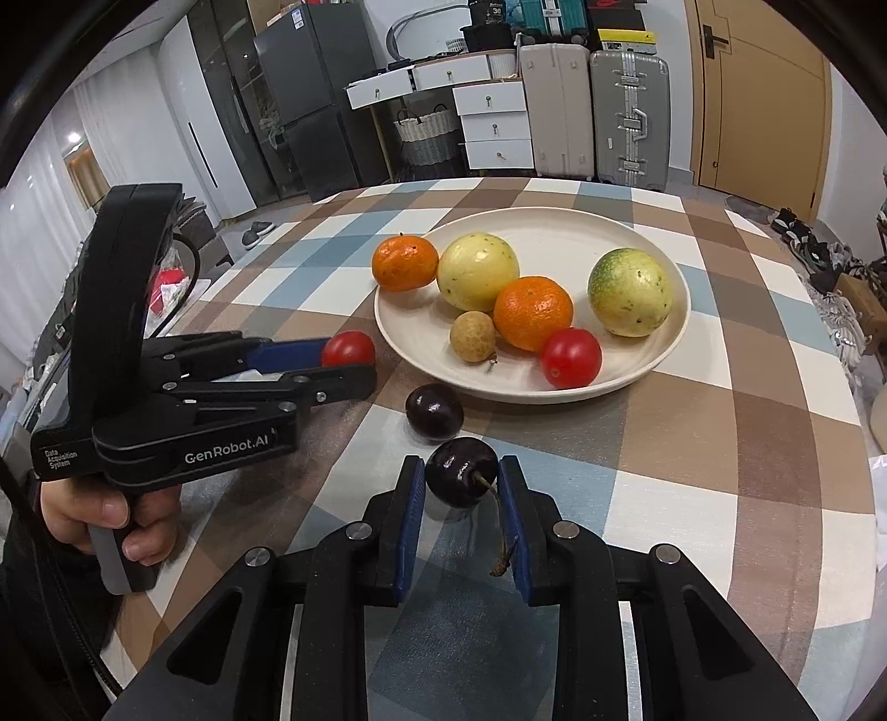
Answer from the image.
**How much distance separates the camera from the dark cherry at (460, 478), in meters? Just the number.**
0.116

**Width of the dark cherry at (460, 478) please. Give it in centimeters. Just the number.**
2.4

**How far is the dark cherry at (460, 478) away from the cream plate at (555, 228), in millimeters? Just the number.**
224

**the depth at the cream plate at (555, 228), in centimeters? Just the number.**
25.1

